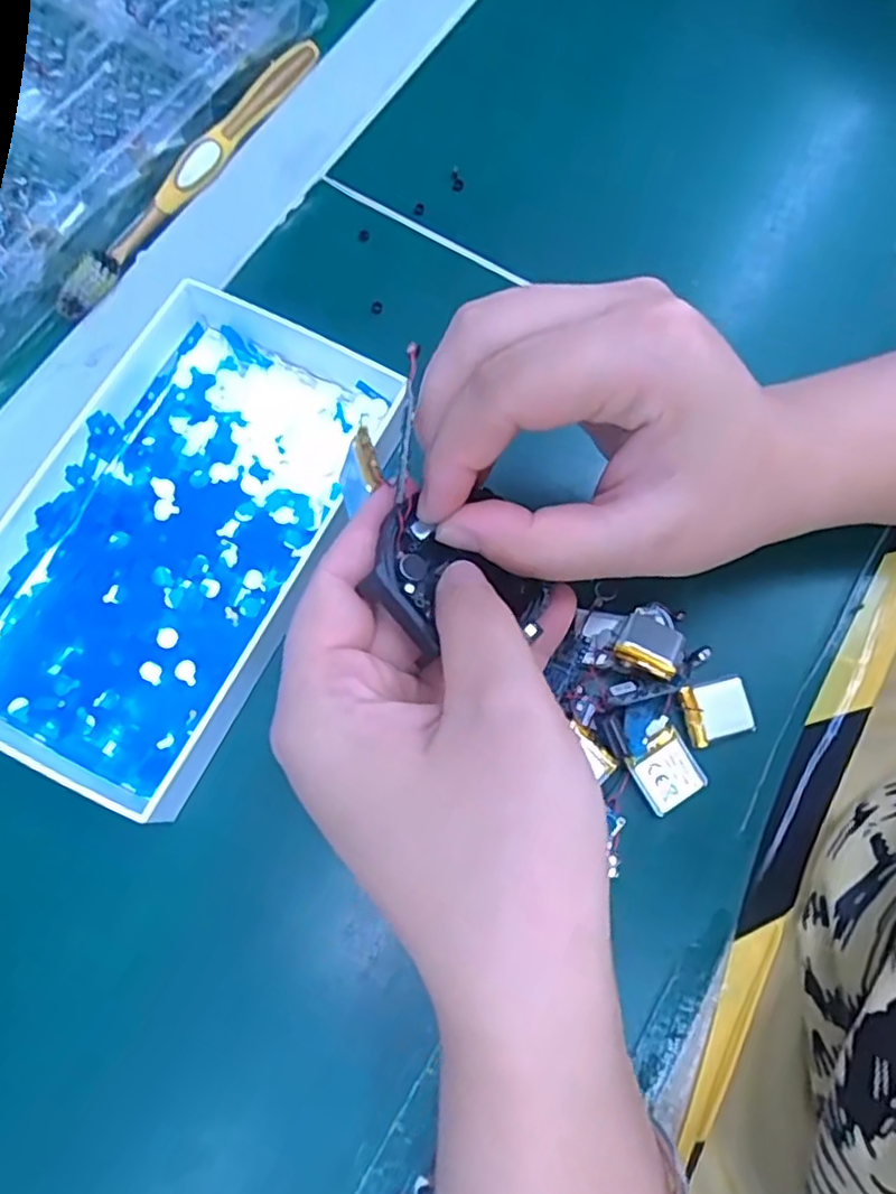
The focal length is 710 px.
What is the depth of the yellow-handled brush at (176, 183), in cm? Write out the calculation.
Edge pixels: (313, 42), (59, 313)
True span parallel to the image plane ≈ 16.4 cm
Span in pixels = sqrt((313 - 59)^2 + (313 - 42)^2) = 371 px
Depth = focal length * true span / span in pixels = 710 * 16.4 / 371 = 31.4 cm
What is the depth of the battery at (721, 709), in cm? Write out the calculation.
Edge pixels: (684, 720), (749, 703)
True span parallel to the image plane ≈ 2.4 cm
Span in pixels = sqrt((749 - 684)^2 + (720 - 703)^2) = 67 px
Depth = focal length * true span / span in pixels = 710 * 2.4 / 67 = 25.4 cm
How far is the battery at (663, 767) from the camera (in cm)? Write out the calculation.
Edge pixels: (650, 742), (689, 799)
True span parallel to the image plane ≈ 2.3 cm
Span in pixels = sqrt((689 - 650)^2 + (799 - 742)^2) = 69 px
Depth = focal length * true span / span in pixels = 710 * 2.3 / 69 = 23.7 cm
